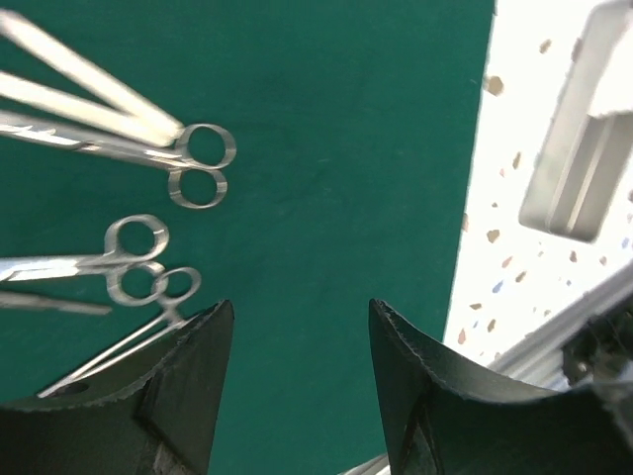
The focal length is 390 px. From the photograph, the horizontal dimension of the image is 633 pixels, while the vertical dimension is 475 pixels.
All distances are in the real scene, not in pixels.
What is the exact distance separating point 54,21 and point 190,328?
0.16m

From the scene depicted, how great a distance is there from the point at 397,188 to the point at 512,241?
0.506 ft

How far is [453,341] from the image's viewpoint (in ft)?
1.21

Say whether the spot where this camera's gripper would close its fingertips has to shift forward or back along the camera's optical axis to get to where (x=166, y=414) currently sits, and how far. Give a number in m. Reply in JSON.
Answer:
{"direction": "back", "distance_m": 0.067}

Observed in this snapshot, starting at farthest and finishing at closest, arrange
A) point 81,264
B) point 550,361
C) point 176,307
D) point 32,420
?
point 550,361, point 176,307, point 81,264, point 32,420

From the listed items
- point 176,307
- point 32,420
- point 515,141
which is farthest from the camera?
point 515,141

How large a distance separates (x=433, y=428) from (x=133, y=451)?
54 millimetres

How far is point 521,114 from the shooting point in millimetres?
325

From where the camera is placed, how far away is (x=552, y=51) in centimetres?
32.1

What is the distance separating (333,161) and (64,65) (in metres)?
0.15

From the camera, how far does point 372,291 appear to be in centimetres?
30.4

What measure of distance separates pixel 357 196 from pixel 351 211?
0.01 meters

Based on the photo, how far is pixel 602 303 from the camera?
477mm

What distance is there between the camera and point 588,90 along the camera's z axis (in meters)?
0.32

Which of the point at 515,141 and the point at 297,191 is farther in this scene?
the point at 515,141

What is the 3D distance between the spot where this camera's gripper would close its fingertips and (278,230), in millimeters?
112

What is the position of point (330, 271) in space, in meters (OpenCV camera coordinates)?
(0.006, 0.022, 0.281)

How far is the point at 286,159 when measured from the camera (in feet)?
0.80

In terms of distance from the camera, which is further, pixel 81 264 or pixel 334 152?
pixel 334 152

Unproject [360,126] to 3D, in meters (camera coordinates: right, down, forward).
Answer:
(0.025, -0.077, 0.259)

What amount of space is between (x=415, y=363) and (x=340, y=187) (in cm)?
19.0

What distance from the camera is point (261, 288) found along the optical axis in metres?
0.26

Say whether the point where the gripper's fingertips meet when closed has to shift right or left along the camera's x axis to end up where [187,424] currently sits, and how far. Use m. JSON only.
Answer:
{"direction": "left", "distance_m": 0.025}

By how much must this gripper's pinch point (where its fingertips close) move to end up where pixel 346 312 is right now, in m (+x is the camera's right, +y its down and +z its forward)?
(0.027, 0.031, 0.150)

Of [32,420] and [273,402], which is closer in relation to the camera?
[32,420]

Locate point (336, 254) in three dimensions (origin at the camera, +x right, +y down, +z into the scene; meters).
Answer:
(0.010, 0.010, 0.279)

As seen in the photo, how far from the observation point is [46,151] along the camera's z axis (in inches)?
7.34
